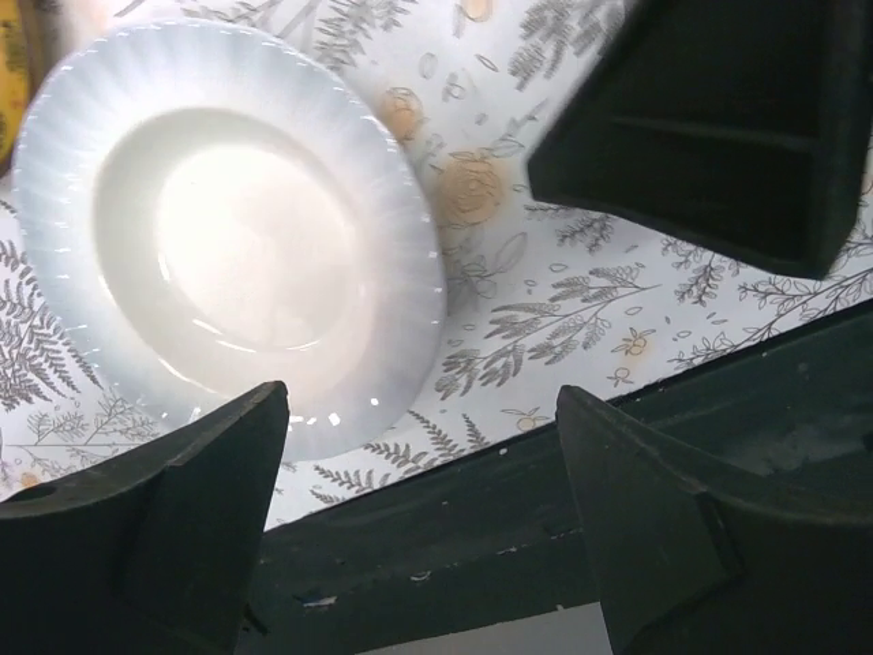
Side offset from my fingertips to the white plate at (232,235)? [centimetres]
8.8 cm to the left
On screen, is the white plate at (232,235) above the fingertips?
Yes
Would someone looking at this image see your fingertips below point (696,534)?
No
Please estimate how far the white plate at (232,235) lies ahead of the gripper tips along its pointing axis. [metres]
Roughly 0.108 m
